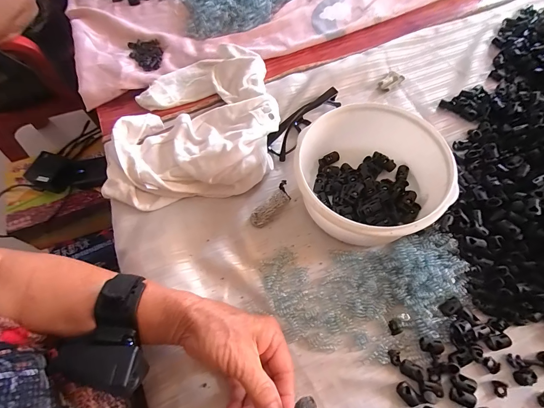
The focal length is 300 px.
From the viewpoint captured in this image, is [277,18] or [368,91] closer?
[368,91]

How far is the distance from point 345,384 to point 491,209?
9.55 inches

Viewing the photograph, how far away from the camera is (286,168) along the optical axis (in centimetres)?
40.5

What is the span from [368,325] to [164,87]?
455 mm

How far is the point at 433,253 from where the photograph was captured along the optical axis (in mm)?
324

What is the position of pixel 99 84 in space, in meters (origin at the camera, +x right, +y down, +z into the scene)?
(-0.282, -0.196, 0.492)

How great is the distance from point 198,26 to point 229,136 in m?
0.32

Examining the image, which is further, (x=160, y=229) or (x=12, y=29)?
(x=12, y=29)

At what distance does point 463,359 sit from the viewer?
0.942 feet

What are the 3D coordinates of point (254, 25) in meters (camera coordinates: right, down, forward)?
(-0.031, -0.326, 0.551)

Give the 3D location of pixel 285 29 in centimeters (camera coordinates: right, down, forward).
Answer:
(2.4, -31.4, 54.2)

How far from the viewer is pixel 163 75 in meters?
0.50

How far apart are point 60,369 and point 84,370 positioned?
0.03m

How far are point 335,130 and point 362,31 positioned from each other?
269 millimetres

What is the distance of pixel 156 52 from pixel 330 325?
53.3 cm

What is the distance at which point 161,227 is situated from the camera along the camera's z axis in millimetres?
377

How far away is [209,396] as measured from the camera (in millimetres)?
284

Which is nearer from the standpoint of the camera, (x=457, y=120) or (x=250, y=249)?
(x=250, y=249)

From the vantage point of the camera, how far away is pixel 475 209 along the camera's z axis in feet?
1.11

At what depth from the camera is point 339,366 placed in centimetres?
29.8

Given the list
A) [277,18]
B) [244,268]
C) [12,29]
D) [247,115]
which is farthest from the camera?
[12,29]

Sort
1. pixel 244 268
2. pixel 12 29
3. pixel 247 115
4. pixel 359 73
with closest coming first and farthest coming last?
pixel 244 268, pixel 247 115, pixel 359 73, pixel 12 29

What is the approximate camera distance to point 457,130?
41.3cm
